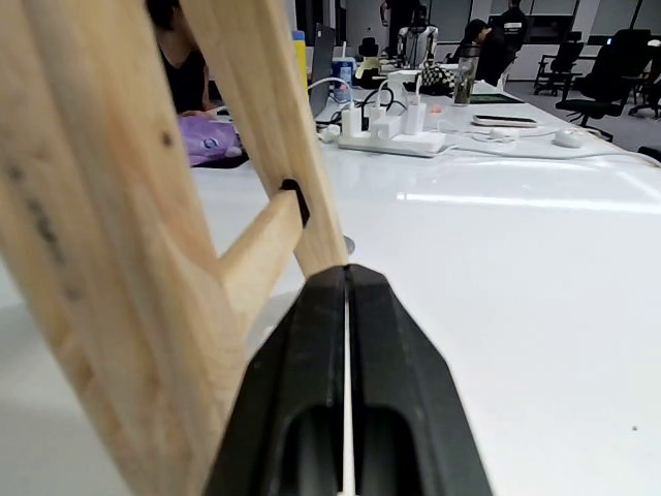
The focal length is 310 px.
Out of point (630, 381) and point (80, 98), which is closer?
point (80, 98)

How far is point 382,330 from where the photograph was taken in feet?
0.218

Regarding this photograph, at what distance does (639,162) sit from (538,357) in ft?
2.173

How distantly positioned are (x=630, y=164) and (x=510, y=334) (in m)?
0.622

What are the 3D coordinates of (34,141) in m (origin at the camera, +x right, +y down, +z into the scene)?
(-0.067, -0.027, 0.069)

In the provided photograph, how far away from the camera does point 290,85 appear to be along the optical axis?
0.505 ft

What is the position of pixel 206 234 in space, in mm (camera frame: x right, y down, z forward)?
(-38, -9, 91)

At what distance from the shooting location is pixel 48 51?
62mm

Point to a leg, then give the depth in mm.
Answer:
[93,269], 83 mm

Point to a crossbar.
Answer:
[263, 253]

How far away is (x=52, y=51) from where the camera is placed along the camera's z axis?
62 millimetres

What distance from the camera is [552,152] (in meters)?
0.679

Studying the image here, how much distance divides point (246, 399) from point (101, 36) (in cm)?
8.1

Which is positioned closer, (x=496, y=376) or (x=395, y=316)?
(x=395, y=316)

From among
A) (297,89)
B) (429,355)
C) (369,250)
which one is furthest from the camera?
(369,250)

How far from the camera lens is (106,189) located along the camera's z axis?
0.074 metres

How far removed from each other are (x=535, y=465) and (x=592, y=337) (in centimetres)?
12.8

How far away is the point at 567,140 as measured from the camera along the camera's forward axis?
2.346ft

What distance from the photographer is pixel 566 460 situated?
0.167 metres
